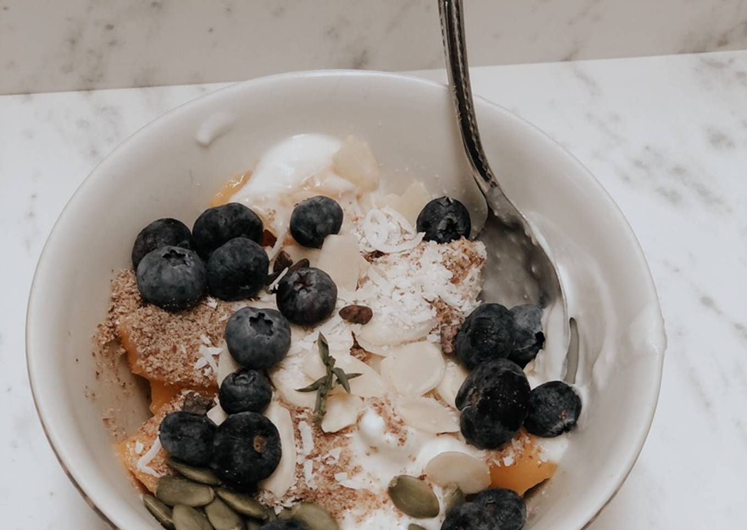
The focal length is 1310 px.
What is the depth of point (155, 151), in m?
0.313
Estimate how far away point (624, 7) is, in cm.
39.8
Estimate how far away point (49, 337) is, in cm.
28.4
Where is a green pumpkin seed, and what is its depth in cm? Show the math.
Pixel: (183, 492)
Edge pixels: (156, 487), (214, 497)
Size in pixels = sqrt((214 - 156)**2 + (497 - 487)**2) = 59 px
True size ~ 1.3 cm
Depth = focal length * true size / size in pixels = 1310 * 1.3 / 59 = 28.9 cm
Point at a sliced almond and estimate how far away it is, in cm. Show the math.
Pixel: (288, 451)
Edge pixels: (281, 496), (282, 406)
Size in pixels = sqrt((282 - 281)**2 + (496 - 406)**2) = 90 px
True size ~ 2.0 cm
Depth = focal length * true size / size in pixels = 1310 * 2.0 / 90 = 29.1 cm
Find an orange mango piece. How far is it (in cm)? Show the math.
Pixel: (522, 471)
Edge pixels: (490, 481), (553, 462)
Size in pixels = sqrt((553 - 490)**2 + (481 - 462)**2) = 66 px
True size ~ 1.5 cm
Depth = focal length * true size / size in pixels = 1310 * 1.5 / 66 = 29.8 cm
